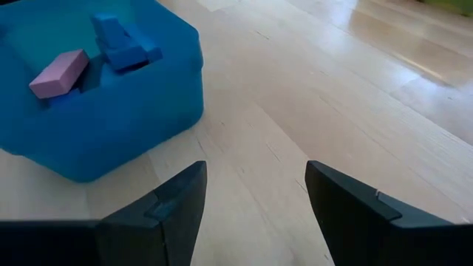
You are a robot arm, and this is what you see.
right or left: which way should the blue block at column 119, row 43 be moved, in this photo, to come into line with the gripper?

right

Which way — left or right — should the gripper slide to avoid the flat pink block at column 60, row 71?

right

